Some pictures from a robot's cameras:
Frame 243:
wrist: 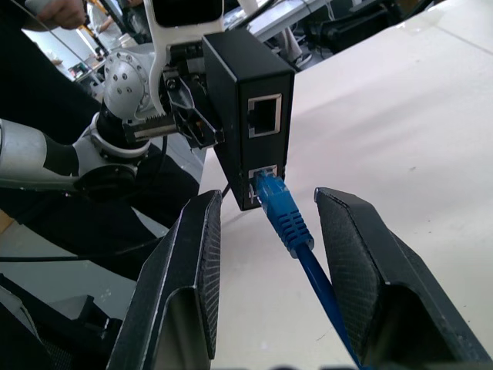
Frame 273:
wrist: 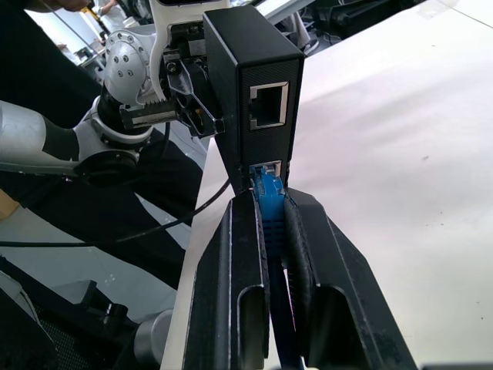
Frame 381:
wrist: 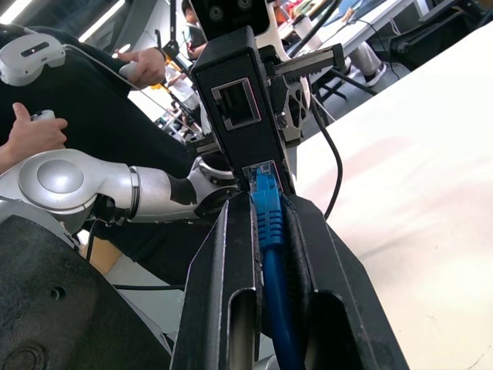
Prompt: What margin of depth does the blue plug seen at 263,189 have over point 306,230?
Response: Approx. 2.8 cm

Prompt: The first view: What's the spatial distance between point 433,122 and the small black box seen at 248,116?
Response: Approx. 26.8 cm

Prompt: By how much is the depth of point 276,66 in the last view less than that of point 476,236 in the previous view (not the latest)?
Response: 3.3 cm

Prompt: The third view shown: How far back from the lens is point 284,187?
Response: Approx. 11.9 cm

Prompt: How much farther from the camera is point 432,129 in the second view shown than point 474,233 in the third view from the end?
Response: 7.8 cm

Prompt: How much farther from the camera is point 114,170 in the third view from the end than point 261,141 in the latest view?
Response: 22.8 cm

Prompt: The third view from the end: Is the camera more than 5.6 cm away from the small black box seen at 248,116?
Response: Yep

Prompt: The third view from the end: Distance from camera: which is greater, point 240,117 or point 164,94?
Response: Point 164,94

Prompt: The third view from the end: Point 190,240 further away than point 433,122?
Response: Nope

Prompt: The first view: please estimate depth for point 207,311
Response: Approx. 6.4 cm

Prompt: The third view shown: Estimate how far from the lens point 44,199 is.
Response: Approx. 27.1 cm

